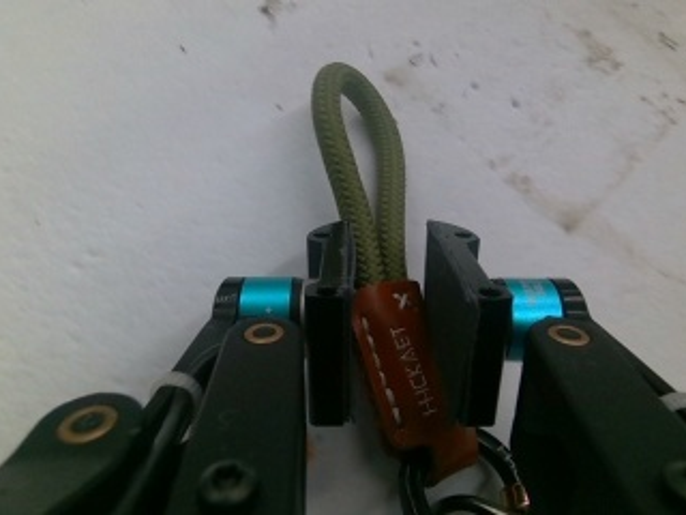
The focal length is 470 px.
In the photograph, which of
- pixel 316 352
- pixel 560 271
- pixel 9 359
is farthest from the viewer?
pixel 560 271

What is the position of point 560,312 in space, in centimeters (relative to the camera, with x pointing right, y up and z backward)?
(3.8, -1.0, -8.1)

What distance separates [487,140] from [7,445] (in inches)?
5.57

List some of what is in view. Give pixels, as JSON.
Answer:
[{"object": "keychain strap", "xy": [371, 183]}, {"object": "metal ring", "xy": [455, 488]}]

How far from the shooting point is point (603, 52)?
163mm

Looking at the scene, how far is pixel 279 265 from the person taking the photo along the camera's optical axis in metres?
0.117

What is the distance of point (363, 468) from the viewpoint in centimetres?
9.7

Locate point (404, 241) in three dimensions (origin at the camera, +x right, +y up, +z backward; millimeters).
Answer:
(13, 4, -103)

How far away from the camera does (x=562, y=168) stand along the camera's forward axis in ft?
0.453

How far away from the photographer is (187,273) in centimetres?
11.4

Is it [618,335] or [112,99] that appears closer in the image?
[618,335]

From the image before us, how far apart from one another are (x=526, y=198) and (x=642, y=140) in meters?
0.049

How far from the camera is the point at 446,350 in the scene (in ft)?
0.276

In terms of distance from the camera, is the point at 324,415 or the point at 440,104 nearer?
the point at 324,415

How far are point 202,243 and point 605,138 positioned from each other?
0.126 meters

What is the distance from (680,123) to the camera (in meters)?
0.151

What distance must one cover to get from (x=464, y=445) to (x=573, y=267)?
0.064 meters

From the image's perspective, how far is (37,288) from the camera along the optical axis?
10.9 centimetres
